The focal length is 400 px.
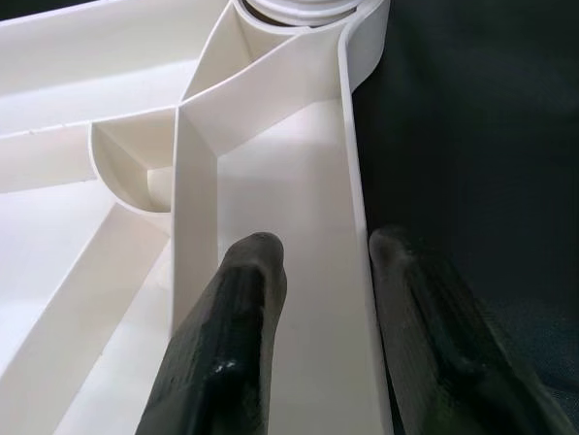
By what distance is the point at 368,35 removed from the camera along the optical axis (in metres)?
0.128

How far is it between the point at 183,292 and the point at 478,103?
121mm

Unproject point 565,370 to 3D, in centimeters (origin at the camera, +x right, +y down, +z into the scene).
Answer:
(7.4, 4.1, 10.4)

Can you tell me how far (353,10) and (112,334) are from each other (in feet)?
0.434

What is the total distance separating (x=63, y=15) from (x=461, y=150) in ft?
0.538

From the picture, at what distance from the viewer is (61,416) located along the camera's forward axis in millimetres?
133

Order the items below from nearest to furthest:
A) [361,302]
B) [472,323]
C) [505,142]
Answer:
1. [472,323]
2. [361,302]
3. [505,142]

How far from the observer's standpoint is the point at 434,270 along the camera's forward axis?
0.237 feet

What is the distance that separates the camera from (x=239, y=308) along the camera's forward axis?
0.212ft

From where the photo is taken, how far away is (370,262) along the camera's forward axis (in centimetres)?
9.7

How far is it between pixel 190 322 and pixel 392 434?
0.046 metres

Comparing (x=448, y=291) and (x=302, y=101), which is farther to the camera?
(x=302, y=101)

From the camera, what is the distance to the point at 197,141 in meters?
0.142

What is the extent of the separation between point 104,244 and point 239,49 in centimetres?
8.6

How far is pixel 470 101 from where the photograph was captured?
140mm

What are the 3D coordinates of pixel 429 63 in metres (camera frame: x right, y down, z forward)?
(0.053, -0.058, 0.148)

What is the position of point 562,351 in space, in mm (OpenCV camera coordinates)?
(74, 36, 106)

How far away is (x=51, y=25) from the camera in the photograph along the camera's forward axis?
6.45 inches

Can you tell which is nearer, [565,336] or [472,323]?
[472,323]

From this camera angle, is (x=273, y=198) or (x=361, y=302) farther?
(x=273, y=198)

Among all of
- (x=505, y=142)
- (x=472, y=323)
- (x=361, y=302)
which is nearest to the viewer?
(x=472, y=323)

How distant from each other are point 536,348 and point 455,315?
0.212ft

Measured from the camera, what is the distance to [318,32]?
12.3 cm
